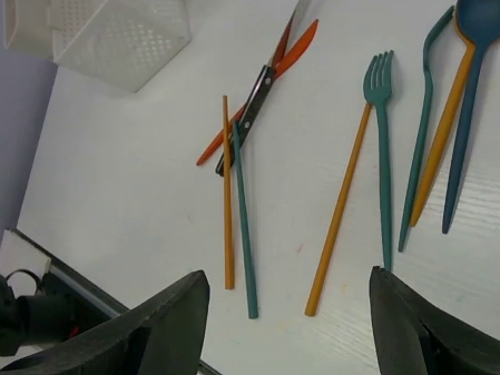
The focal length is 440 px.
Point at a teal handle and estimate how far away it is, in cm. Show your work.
Location: (469, 100)
Opposite edges: (445, 233), (478, 47)
Apparent size = √((478 − 445)² + (233 − 47)²) = 189 px
Real size ≈ 12.7 cm
Depth = focal length × real size / apparent size = 440 × 12.7 / 189 = 29.6 cm
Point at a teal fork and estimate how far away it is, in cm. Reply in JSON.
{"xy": [376, 87], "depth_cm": 33.5}
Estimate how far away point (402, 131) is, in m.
0.331
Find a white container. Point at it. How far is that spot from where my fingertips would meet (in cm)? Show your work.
Where the fingertips would meet: at (288, 278), depth ≈ 14.9 cm
White container: at (113, 17), depth ≈ 45.5 cm
Ahead = object depth − fingertip depth = 45.5 − 14.9 = 30.6 cm
Right of the fingertips ≈ -19.4 cm
Down from the fingertips ≈ -23.2 cm
Total distance = √(ahead² + right² + down²) = √(30.6² + (-19.4)² + (-23.2)²) = 43.0 cm
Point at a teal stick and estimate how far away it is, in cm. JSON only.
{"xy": [251, 285], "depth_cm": 39.8}
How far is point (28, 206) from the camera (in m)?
0.729
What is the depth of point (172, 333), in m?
0.107
